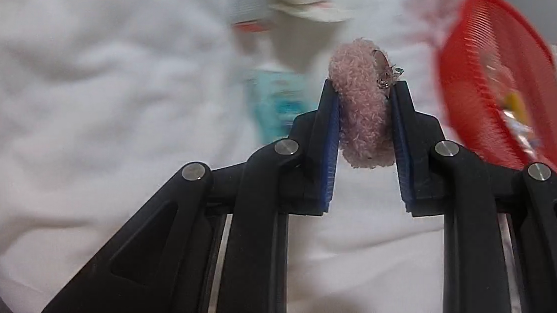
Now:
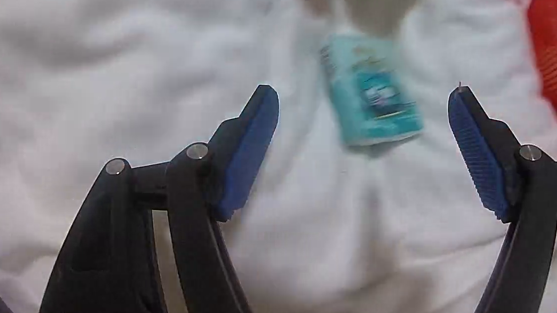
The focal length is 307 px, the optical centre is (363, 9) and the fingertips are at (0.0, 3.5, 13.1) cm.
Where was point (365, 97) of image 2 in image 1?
[280, 119]
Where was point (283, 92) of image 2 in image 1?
[217, 112]
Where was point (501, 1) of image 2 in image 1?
[409, 43]
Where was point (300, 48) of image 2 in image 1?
[231, 78]
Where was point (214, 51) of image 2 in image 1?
[167, 77]
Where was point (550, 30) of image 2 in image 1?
[456, 67]
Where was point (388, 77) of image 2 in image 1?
[300, 105]
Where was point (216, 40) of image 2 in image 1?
[168, 69]
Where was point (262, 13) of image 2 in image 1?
[203, 50]
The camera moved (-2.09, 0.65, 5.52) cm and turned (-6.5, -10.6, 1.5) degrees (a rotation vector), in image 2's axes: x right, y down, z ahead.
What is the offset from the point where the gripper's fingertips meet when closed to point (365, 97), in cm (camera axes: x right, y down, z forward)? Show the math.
In image 1: (280, 119)
Lens distortion: too large to triangulate
Depth by eye ~ 19.4 cm
Right of the camera ~ 0.1 cm
Down from the camera ~ 5.8 cm
Offset = (right, down, depth) - fingertips = (0.1, 5.8, 19.4) - (0.0, 3.5, 13.1) = (0.1, 2.3, 6.3) cm
Would the fingertips close on that exact spot? no
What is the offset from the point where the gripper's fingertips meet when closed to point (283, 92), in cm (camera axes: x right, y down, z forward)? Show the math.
In image 1: (217, 112)
Lens distortion: too large to triangulate
Depth by eye ~ 15.6 cm
Right of the camera ~ -4.3 cm
Down from the camera ~ 4.5 cm
Offset = (right, down, depth) - fingertips = (-4.3, 4.5, 15.6) - (0.0, 3.5, 13.1) = (-4.3, 1.0, 2.5) cm
Would the fingertips close on that exact spot? no
